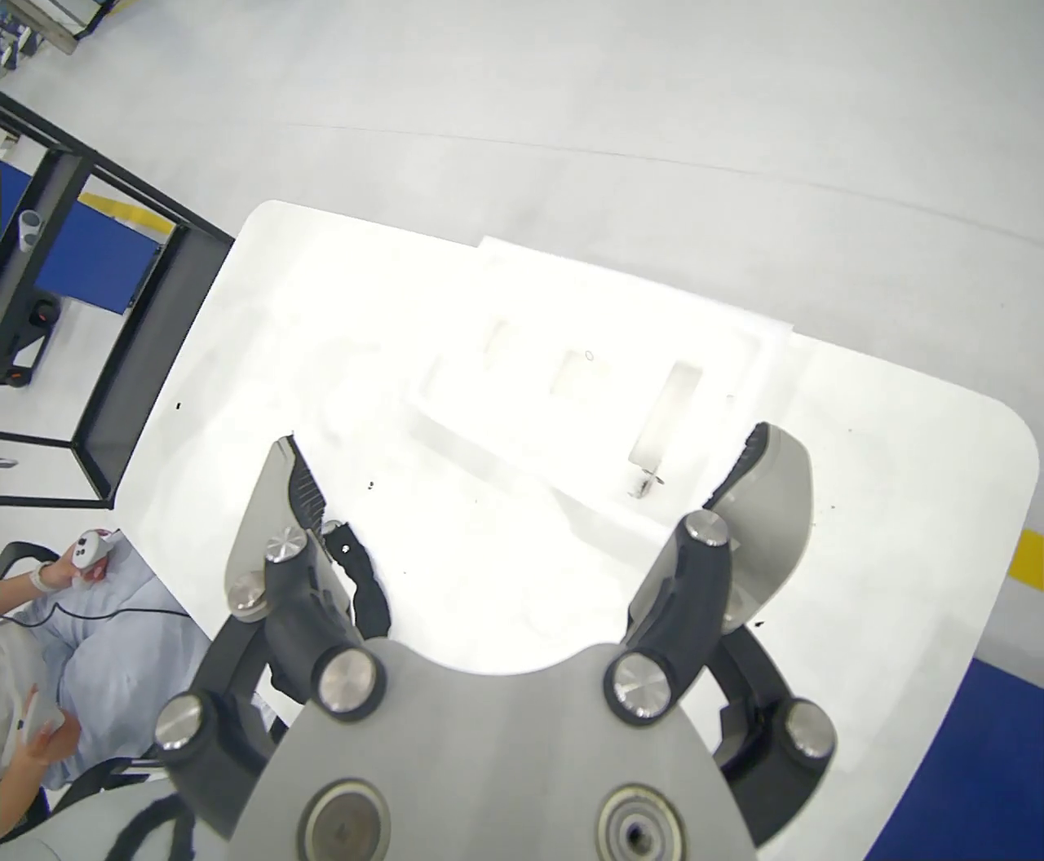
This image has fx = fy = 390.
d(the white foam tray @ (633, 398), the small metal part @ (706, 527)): 27.3 centimeters.
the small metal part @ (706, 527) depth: 7.8 centimeters.
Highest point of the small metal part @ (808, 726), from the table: 29.7 centimeters.
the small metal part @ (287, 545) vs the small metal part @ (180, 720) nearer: The small metal part @ (180, 720).
